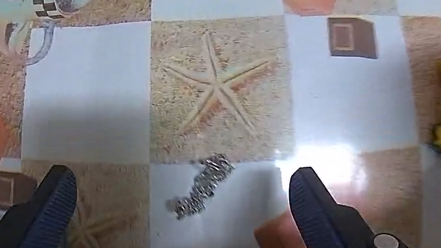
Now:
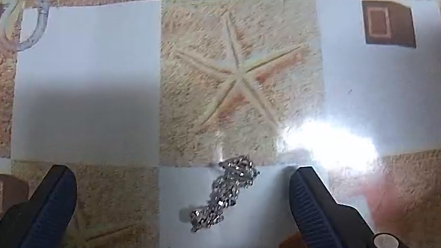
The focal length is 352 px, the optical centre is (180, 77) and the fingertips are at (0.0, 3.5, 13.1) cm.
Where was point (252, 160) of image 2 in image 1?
[228, 157]
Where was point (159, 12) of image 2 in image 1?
[149, 32]
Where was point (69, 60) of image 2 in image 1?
[72, 74]
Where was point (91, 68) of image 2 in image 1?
[90, 81]
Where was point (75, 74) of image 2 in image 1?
[76, 86]
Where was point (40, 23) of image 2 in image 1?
[46, 41]
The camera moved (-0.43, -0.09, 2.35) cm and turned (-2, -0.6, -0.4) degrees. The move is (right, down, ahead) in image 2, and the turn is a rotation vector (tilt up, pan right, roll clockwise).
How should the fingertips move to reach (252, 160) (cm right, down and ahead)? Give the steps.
Same point in image 1: (228, 157)
Lens distortion: small
Without the rotation = (228, 157) rotated by (2, 0.6, 0.4) degrees = (231, 145)
Shift in x = 231 - 252 = -21 px
Pixels from centre = 231 - 180 = 51 px
Depth = (focal length * move right - pixels from centre * move ahead) / shift = (352 * (-0.43) - 51 * 2.35) / (-21) = (-151.36 - 119.85) / (-21) = -271.21 / (-21) = 12.9 cm
Right of the camera = (x - centre x) * depth / focal length = (252 - 180) * 12.9 / 352 = 2.6 cm
Down from the camera = (y - centre y) * depth / focal length = (160 - 77) * 12.9 / 352 = 3.0 cm
Offset = (right, down, depth) - fingertips = (2.6, 3.0, 12.9) - (0.0, 3.5, 13.1) = (2.6, -0.5, -0.2) cm
Is that point where the fingertips would close? maybe
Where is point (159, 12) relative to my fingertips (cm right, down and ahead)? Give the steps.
Same point in image 1: (149, 32)
Lens distortion: small
Without the rotation = (149, 32) rotated by (2, 0.6, 0.4) degrees = (153, 19)
Shift in y = 19 - 12 = 7 px, too small to triangulate
Depth by eye: about 14.1 cm
Right of the camera = (x - centre x) * depth / focal length = (159 - 180) * 14.1 / 352 = -0.8 cm
Down from the camera = (y - centre y) * depth / focal length = (12 - 77) * 14.1 / 352 = -2.6 cm
Offset = (right, down, depth) - fingertips = (-0.8, -2.6, 14.1) - (0.0, 3.5, 13.1) = (-0.8, -6.1, 1.0) cm
Is that point where the fingertips would close? no
